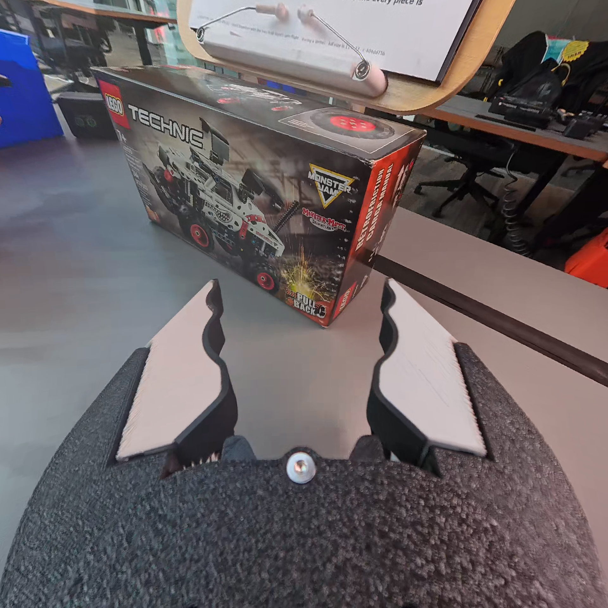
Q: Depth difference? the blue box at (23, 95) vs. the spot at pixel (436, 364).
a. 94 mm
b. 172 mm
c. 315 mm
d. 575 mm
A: c
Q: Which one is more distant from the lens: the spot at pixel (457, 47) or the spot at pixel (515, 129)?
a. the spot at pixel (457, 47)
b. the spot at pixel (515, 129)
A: b
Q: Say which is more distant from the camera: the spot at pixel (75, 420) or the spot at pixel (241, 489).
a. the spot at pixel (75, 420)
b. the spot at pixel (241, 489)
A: a
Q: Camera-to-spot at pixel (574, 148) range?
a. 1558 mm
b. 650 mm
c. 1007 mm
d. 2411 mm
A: c
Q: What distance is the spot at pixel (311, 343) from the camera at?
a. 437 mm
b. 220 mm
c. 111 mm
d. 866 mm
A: b
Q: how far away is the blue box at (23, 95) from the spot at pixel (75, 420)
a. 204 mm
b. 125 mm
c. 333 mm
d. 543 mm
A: d
